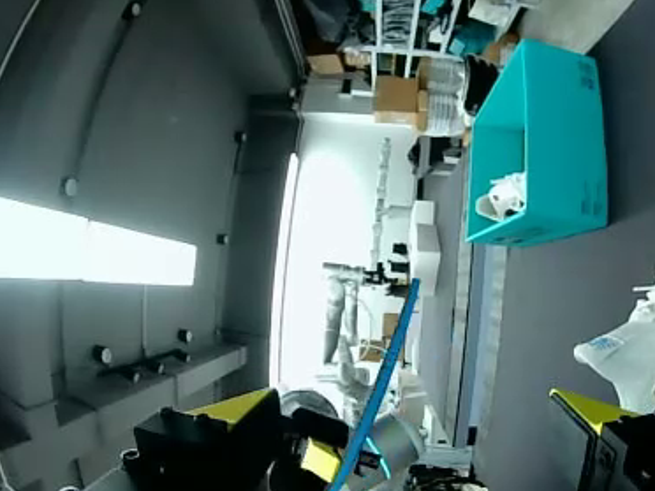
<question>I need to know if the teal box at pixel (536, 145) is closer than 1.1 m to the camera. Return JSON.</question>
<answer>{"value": true}</answer>
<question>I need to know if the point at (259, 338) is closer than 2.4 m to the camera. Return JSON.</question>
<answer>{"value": false}</answer>
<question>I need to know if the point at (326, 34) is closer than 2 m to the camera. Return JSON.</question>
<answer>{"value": false}</answer>
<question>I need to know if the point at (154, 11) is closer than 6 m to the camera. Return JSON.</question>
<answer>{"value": true}</answer>
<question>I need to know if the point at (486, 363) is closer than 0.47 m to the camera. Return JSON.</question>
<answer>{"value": false}</answer>
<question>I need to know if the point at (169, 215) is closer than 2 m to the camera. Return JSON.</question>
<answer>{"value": false}</answer>
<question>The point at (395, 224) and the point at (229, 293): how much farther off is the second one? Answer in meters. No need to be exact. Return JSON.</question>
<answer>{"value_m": 0.8}</answer>
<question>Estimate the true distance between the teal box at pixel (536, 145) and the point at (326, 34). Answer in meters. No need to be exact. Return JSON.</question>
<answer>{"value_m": 3.6}</answer>
